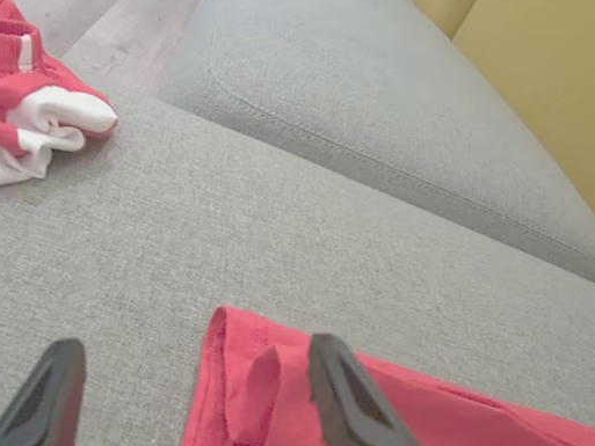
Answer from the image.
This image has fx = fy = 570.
Operator: How much distance separates the camera from the point at <200, 163>? No need to be exact.
Robot: Approximately 13 in
Operator: Checking: how far is the point at <517, 431> from my camera right now? No need to be exact.
Robot: Approximately 8 in
Operator: Is the point at <139, 404> further away from the camera than the point at <153, 55>?
Robot: No
